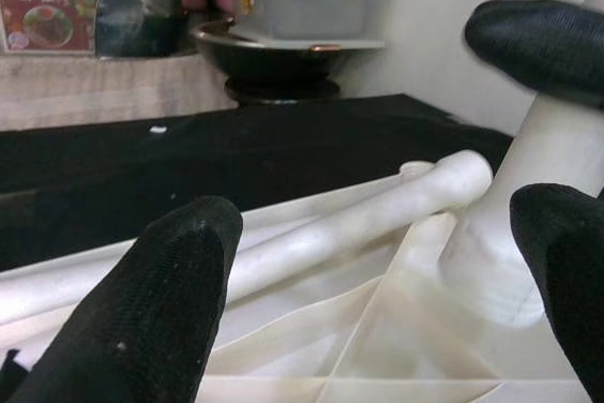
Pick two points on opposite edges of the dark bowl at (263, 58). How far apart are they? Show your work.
True size ≈ 25.6 cm
Edge pixels: (196, 43), (327, 73)
Size in the image = √((327 - 196)² + (73 - 43)²) = 134 px
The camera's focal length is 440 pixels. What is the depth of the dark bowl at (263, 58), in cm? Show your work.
Depth = focal length × true size / size in the image = 440 × 25.6 / 134 = 84.1 cm
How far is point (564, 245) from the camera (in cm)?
7.9
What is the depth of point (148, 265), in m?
0.069
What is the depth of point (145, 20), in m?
0.947
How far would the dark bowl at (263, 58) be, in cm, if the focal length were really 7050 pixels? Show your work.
Depth = focal length × true size / size in the image = 7050 × 25.6 / 134 = 1346.9 cm
